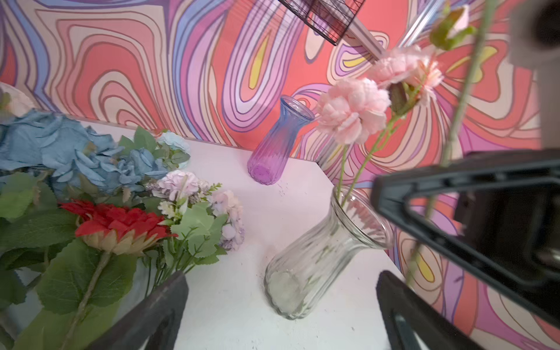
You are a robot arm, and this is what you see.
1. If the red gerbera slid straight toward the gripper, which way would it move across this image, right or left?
right
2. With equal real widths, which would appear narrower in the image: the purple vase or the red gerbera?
the purple vase
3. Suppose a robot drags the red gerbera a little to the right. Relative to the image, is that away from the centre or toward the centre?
toward the centre
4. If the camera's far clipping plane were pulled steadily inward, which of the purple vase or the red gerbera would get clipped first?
the purple vase
